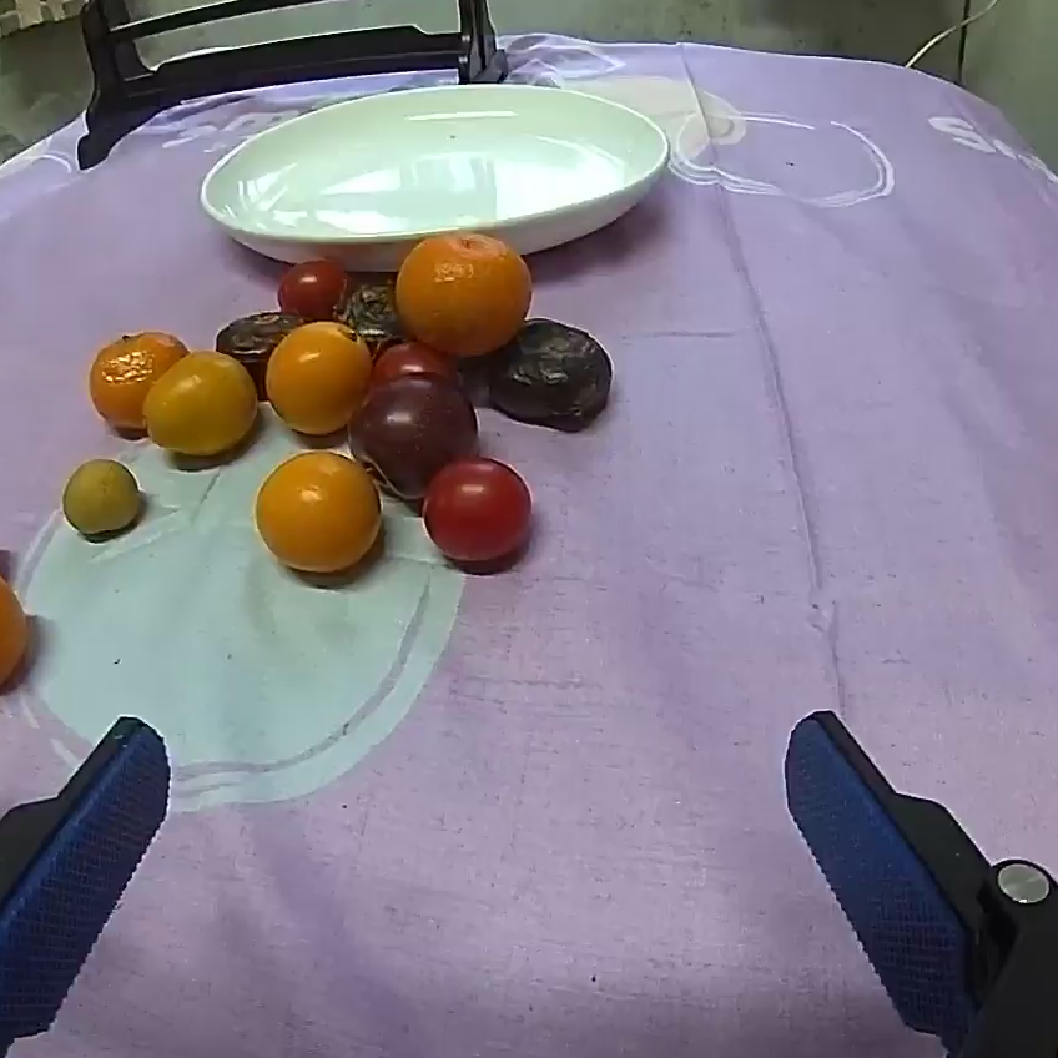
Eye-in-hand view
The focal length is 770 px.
### Teleop here, how wide is the red tomato located at column 479, row 503 so I can set the jaws?
3.0 centimetres.

### How far is the white plate located at column 348, row 182 from the red tomato located at column 479, row 503?
30.3 centimetres.

### Estimate depth: the white plate.
42.9 centimetres.

